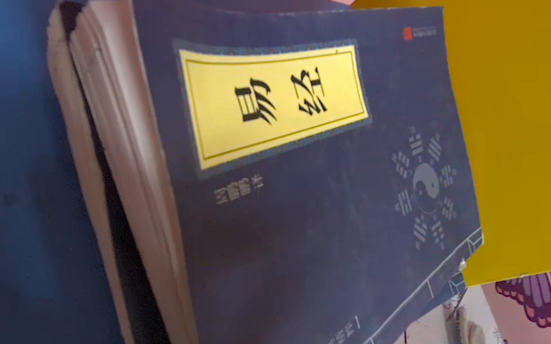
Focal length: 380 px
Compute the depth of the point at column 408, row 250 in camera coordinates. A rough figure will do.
18 centimeters.
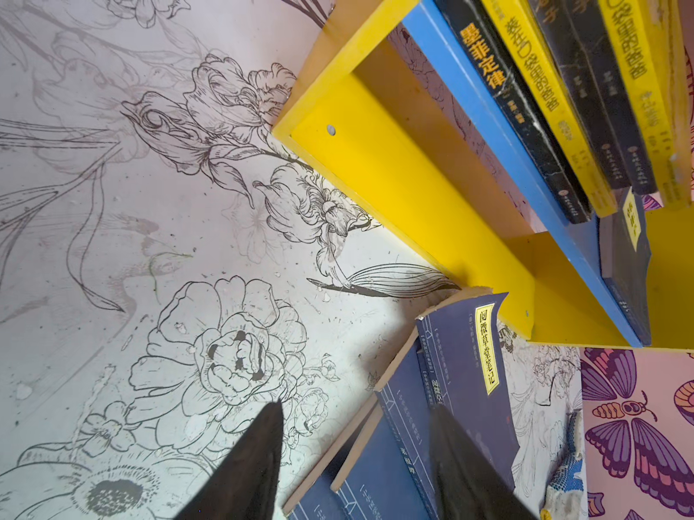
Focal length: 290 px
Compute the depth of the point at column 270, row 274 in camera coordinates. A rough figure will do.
22 centimeters.
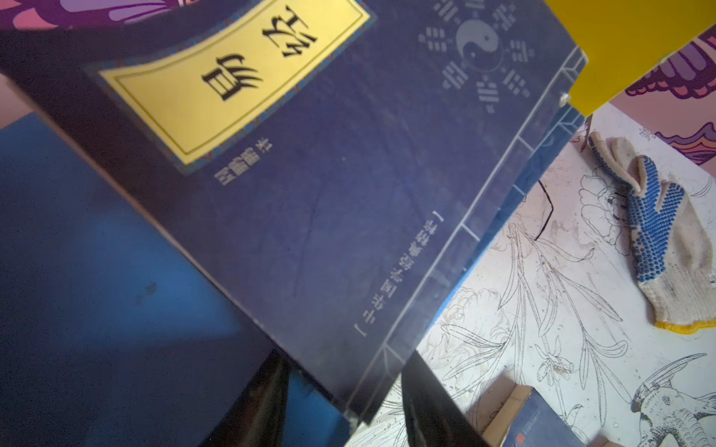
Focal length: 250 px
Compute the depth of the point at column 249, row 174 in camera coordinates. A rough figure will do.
8 centimeters.
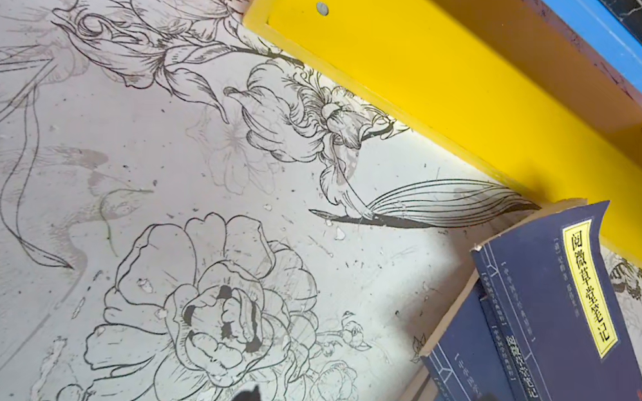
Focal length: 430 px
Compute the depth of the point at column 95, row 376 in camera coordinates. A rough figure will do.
20 centimeters.
